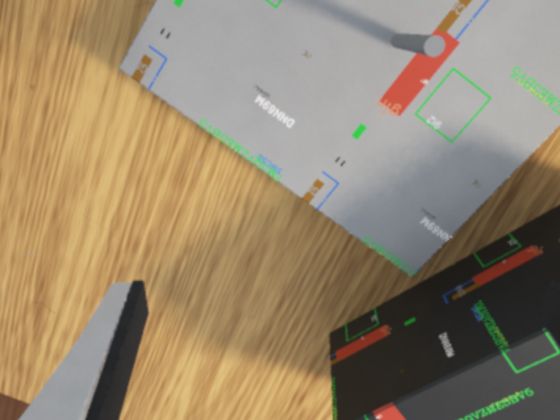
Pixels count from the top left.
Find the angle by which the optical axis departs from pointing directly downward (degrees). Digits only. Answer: 20
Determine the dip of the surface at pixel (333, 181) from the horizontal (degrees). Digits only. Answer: 0
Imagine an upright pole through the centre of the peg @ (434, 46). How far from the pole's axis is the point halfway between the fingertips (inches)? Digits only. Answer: 1.9
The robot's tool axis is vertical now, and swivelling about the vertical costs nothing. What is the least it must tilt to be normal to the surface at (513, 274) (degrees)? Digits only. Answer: 90
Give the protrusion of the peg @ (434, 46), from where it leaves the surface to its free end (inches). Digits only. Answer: 2.0
